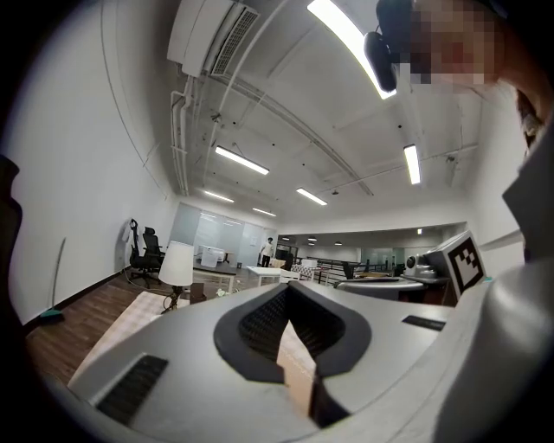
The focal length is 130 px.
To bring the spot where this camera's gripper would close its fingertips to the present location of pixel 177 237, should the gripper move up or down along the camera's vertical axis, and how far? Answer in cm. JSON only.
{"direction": "down", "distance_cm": 77.8}

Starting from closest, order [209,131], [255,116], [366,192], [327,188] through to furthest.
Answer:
[255,116] < [209,131] < [366,192] < [327,188]

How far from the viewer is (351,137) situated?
200.4 centimetres

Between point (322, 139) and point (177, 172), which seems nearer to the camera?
point (322, 139)

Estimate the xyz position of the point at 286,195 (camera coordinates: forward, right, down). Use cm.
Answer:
(530.0, 9.0, -87.4)

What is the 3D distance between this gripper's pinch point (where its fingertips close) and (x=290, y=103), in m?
2.35

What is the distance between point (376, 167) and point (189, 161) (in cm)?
517.0

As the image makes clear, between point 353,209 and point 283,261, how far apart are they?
326.6 cm

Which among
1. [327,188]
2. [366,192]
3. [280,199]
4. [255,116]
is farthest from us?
[280,199]

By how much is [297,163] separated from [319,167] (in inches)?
24.00

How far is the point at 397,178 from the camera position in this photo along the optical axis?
8.647 ft

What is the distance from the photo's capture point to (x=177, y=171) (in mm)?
2764

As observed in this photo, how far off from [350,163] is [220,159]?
11.811 feet

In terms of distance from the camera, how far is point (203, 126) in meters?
2.31

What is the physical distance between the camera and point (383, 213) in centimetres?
332.8

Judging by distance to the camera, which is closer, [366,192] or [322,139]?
[322,139]

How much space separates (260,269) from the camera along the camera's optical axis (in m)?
2.38

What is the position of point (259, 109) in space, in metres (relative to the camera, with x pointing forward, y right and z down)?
(1.930, -0.461, -1.928)

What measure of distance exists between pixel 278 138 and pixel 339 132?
1.29 metres

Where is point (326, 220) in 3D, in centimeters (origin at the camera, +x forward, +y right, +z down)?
(478.0, 158.8, 15.1)

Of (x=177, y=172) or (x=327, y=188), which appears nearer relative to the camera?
(x=177, y=172)

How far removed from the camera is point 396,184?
286.6 centimetres

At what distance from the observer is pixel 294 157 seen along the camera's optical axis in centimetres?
311.6

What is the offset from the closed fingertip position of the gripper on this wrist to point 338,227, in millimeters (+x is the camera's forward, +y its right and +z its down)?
(4276, 1869, 333)

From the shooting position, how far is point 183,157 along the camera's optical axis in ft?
7.17

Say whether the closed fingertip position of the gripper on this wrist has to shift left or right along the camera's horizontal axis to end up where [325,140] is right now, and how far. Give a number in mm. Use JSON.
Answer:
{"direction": "right", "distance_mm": 764}

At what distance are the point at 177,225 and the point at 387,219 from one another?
7284mm
